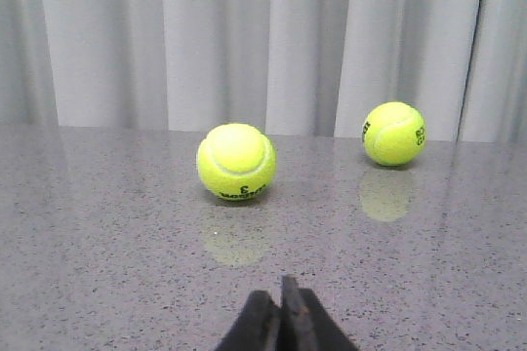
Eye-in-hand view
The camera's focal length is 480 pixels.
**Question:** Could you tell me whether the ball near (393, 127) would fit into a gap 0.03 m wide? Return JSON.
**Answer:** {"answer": false}

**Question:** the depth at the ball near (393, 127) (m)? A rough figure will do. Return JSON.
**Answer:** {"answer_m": 0.48}

